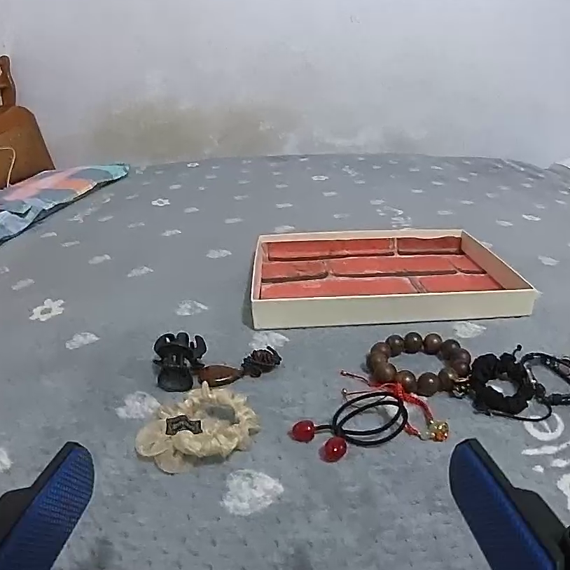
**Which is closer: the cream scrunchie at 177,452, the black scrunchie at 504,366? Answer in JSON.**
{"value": "cream scrunchie"}

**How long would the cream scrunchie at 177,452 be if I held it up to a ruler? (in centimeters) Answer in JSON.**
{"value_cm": 8.8}

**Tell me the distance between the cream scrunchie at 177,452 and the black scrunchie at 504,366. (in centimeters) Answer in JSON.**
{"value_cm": 27.5}

